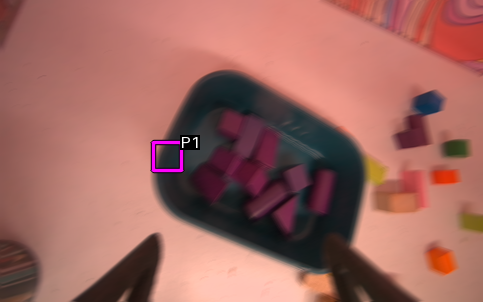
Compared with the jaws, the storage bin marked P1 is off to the left.
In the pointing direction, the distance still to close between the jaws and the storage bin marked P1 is 94 millimeters.
